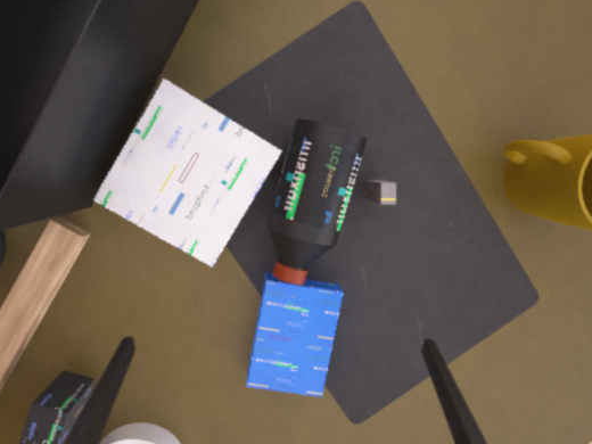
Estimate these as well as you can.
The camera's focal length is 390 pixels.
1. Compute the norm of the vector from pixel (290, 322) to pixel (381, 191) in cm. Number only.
15
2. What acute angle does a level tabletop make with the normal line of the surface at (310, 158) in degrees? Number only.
63
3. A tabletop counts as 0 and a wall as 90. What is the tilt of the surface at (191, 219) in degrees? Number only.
0
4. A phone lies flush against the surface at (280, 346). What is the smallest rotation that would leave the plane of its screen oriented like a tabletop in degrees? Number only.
0
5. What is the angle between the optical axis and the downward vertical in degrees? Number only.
10
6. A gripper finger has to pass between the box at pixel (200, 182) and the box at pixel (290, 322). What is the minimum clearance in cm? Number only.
5
